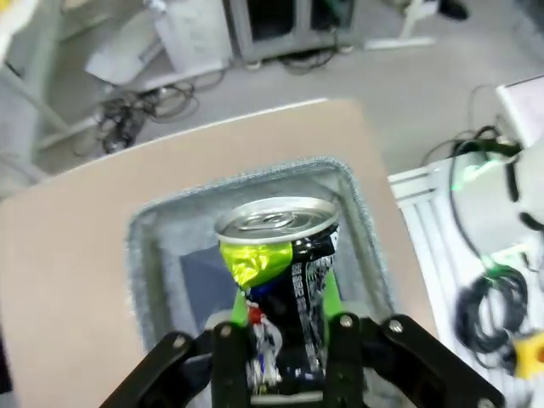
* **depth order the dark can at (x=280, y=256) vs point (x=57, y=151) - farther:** Point (x=57, y=151)
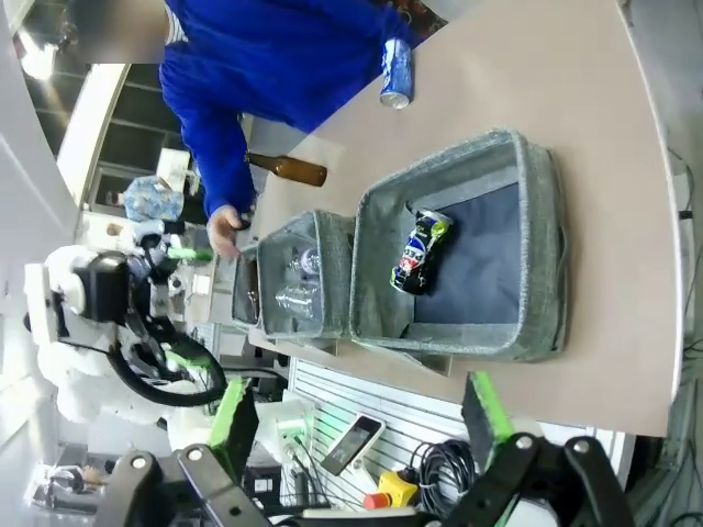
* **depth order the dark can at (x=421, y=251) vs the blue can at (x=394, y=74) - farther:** The blue can
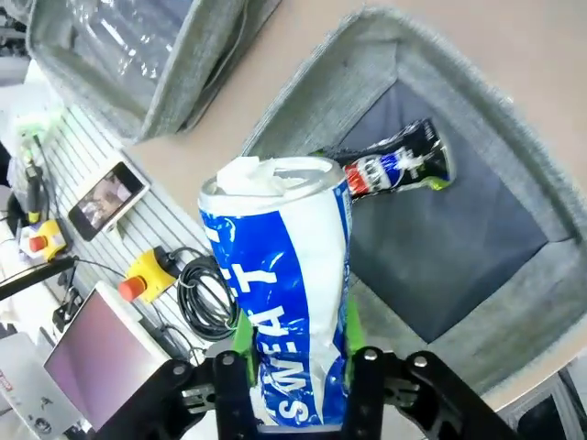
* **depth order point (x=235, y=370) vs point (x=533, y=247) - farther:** Point (x=533, y=247)
